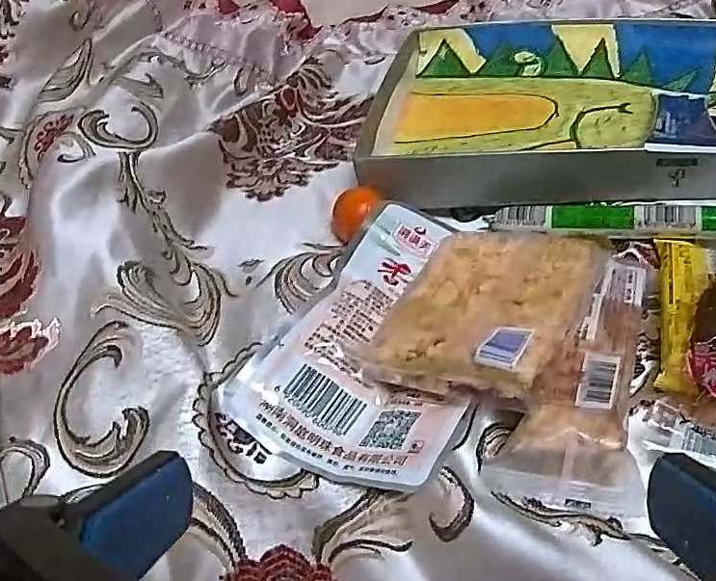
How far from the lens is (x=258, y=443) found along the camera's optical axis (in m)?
0.276

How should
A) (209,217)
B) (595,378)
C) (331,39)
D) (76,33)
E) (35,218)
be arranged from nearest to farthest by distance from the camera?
(595,378)
(35,218)
(209,217)
(76,33)
(331,39)

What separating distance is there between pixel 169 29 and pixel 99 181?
0.277m

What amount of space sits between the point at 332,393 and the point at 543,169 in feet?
0.586

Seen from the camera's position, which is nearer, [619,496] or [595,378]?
[619,496]

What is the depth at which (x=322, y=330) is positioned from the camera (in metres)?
0.301

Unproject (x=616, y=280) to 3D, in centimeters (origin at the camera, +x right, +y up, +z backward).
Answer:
(11.7, 0.4, -31.0)

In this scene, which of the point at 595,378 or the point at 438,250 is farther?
the point at 438,250

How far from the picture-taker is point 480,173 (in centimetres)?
39.0

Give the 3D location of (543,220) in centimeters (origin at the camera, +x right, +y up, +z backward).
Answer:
(9.8, 3.7, -37.0)

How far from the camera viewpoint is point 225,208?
0.429m

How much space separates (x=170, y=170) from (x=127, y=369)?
0.530 feet

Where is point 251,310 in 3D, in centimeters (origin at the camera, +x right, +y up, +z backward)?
(-5.1, -1.0, -33.5)

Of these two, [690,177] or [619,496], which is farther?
[690,177]

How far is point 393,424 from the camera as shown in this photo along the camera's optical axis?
276 mm

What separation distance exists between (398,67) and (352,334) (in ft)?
1.019

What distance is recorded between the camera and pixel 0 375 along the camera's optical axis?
0.987ft

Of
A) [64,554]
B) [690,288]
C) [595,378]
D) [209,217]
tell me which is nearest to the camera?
[64,554]

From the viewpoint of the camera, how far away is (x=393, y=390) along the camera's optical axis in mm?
293

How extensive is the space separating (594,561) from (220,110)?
479 mm

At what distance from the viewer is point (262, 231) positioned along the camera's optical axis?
16.15 inches

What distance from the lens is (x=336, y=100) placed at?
546mm

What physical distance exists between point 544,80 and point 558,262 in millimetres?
296
